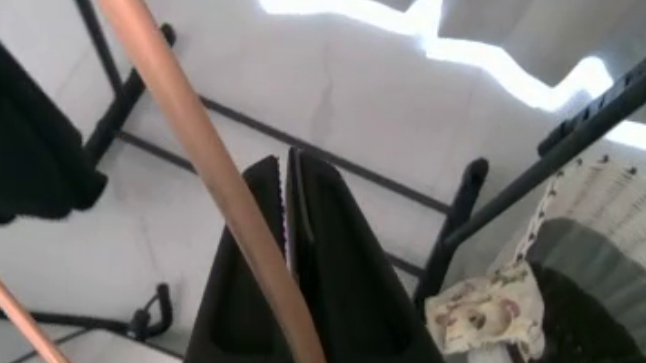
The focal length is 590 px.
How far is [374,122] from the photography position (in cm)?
127.9

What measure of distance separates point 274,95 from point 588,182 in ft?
2.113

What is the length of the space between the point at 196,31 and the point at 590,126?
0.882 metres

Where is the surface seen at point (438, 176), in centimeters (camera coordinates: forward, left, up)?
(126.0, -23.1, 0.9)

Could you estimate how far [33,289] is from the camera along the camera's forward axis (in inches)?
41.81

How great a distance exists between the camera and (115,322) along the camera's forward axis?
107.5 cm

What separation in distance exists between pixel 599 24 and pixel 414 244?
1.671 ft

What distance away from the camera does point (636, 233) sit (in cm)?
91.4

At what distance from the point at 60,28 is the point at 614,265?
3.886 feet

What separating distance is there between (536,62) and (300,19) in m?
0.496

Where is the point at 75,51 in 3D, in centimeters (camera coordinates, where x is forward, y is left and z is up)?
(124.4, 55.3, 29.1)

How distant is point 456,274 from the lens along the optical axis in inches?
46.08

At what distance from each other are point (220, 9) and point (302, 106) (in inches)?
11.58

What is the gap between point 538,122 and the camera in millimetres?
1302

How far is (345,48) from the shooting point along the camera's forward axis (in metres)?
1.312

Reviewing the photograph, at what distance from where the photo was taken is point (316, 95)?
1.282 meters

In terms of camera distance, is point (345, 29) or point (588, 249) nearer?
point (588, 249)

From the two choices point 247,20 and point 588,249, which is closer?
point 588,249

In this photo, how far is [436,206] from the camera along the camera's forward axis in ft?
4.066

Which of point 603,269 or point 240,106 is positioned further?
point 240,106

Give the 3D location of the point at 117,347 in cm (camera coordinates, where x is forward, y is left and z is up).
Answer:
(83.3, 30.6, -24.8)
